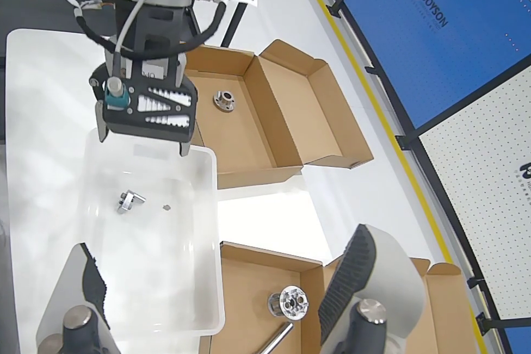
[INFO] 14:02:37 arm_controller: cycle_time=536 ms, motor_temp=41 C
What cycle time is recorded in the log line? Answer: 536 ms
Let's figure out how wide the hub at column 289, row 305 is. Answer in centimetres. Answer: I'd say 6.9 cm.
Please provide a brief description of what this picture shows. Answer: The picture shows a robotic workspace in which gripper fingers and another robotic gripper are positioned over a white table holding a white plastic bin and open cardboard boxes containing metal parts.
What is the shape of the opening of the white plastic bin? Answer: It is rectangular with rounded corners.
Say the depth of the hub at column 289, row 305. Answer in centimetres. Answer: Maybe 44.6 cm.
